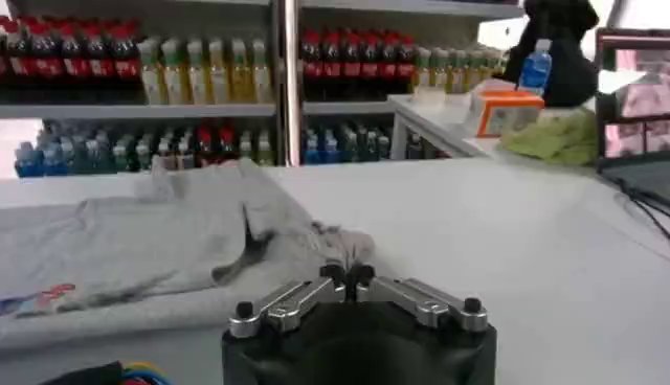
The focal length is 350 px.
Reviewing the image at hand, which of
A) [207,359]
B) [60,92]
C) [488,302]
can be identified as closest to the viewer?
[207,359]

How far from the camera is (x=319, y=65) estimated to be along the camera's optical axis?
1.25 meters

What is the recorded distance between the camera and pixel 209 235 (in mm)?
373

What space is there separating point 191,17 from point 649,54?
4.779 ft

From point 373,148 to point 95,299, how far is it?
3.999ft

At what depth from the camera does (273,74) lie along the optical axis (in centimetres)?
123.1

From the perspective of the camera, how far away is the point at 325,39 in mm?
1253

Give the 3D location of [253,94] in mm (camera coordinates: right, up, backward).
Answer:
(-304, 372, -1234)

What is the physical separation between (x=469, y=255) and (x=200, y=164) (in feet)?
3.73

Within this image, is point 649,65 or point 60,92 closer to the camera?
point 649,65

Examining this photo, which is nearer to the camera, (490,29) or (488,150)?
(488,150)

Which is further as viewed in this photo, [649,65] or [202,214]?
[649,65]

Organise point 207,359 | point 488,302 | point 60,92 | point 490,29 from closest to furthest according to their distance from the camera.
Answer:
point 207,359, point 488,302, point 60,92, point 490,29

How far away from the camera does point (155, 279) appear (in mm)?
307

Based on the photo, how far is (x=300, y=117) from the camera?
1.19m

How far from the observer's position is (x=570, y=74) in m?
1.09

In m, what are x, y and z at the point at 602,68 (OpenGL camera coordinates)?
(0.460, 0.228, -0.598)

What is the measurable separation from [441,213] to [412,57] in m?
1.04

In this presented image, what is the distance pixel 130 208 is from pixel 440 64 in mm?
1252

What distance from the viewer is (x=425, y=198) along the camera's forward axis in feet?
1.67

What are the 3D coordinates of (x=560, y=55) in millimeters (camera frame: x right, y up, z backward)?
(708, 456, -1095)

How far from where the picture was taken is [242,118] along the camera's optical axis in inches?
55.51

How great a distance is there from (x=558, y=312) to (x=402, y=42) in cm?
121.4
